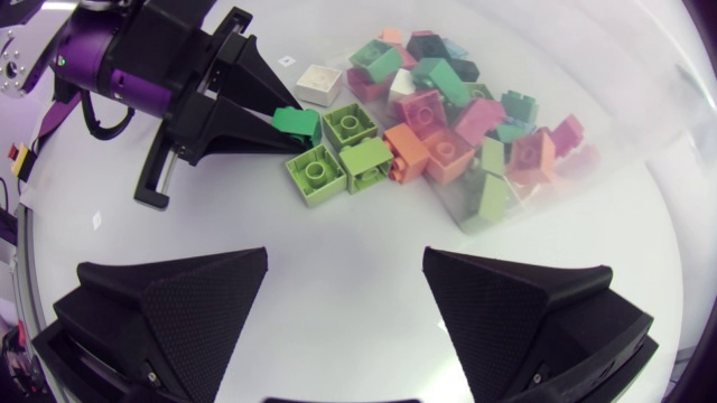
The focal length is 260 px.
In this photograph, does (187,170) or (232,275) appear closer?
(232,275)

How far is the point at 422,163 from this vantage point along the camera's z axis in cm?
17.4

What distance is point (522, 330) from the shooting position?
41 mm

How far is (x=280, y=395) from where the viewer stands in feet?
0.41

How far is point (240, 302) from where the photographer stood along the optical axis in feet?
0.25

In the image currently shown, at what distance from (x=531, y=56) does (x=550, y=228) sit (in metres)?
0.17

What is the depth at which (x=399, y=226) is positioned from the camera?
0.582 feet

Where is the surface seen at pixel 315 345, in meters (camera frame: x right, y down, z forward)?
(-0.021, 0.101, 0.141)

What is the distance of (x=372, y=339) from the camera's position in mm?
144

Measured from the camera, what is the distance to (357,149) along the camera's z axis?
168mm

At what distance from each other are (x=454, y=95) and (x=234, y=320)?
6.00 inches

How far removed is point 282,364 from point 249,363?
2.4 centimetres

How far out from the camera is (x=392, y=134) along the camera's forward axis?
0.571ft

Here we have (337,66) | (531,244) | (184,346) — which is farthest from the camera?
(337,66)

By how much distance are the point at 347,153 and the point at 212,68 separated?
110 millimetres

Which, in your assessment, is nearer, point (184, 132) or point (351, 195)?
point (184, 132)

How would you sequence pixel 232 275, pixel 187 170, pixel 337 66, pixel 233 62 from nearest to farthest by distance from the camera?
pixel 232 275 → pixel 233 62 → pixel 187 170 → pixel 337 66

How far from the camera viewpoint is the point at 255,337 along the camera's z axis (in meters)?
0.14

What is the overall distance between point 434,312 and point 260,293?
0.388ft

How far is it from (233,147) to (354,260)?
11.2 centimetres

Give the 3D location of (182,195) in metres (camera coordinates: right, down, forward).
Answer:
(-0.143, 0.006, 0.186)

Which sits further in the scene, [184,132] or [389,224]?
[389,224]

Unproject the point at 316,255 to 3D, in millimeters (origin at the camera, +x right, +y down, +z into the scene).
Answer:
(-22, 46, 168)
